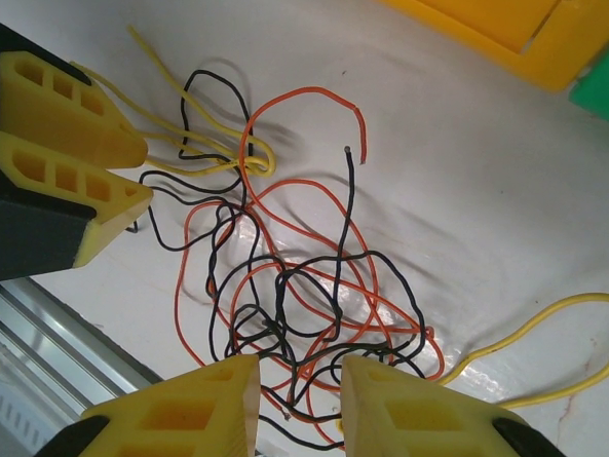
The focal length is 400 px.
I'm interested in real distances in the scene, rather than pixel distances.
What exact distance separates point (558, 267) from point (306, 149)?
111 mm

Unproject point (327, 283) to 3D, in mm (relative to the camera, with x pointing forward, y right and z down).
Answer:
(189, 10, 26)

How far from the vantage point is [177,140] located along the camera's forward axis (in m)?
0.21

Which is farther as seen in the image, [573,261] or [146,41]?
[146,41]

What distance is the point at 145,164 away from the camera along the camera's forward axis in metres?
0.22

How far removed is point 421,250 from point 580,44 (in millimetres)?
90

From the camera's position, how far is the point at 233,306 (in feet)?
0.69

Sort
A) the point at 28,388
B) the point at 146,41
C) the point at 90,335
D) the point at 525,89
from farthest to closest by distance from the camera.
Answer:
the point at 28,388, the point at 90,335, the point at 146,41, the point at 525,89

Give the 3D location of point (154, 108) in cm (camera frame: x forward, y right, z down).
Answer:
(21.1, -7.9, -6.3)

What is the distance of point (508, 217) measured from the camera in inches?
6.14

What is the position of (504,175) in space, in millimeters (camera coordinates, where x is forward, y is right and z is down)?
(154, 76, -20)

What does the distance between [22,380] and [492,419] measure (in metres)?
0.35

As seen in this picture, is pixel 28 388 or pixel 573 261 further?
pixel 28 388

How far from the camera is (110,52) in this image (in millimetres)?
216

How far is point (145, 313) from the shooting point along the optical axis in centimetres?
23.9

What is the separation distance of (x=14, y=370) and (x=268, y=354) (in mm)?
234

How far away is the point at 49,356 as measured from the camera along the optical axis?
0.940ft

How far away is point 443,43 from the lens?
0.15m

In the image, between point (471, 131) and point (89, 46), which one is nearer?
point (471, 131)

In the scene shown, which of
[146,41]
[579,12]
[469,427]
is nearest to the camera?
[469,427]

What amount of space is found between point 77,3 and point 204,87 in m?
0.10

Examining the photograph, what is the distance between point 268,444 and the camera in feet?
0.72

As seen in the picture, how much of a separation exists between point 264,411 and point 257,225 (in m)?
0.10
